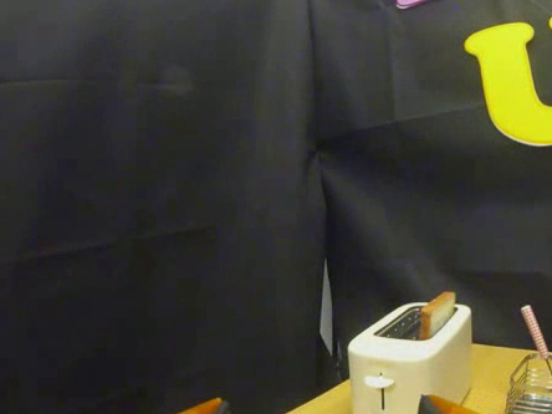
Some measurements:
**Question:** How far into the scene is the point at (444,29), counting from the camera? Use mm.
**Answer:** 776 mm

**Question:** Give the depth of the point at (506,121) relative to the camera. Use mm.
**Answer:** 680 mm

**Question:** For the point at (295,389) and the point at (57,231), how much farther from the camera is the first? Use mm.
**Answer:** 232 mm

